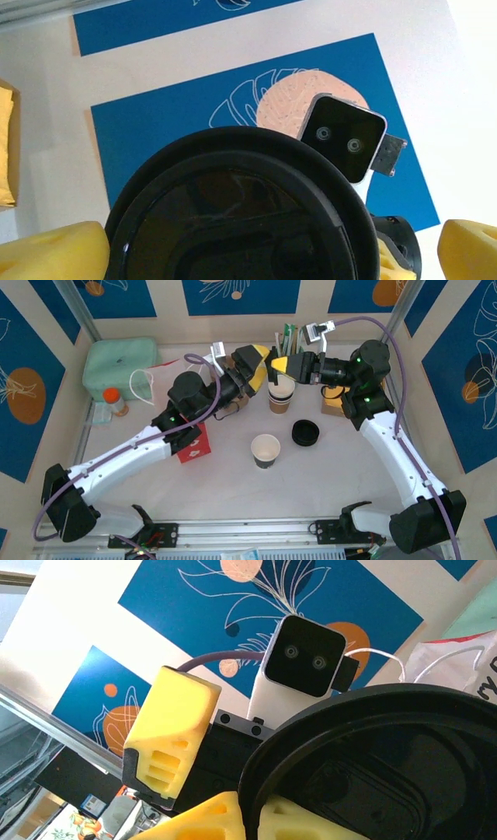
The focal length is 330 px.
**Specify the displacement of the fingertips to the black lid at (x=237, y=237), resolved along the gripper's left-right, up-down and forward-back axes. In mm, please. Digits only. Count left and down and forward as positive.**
9, -7, -7

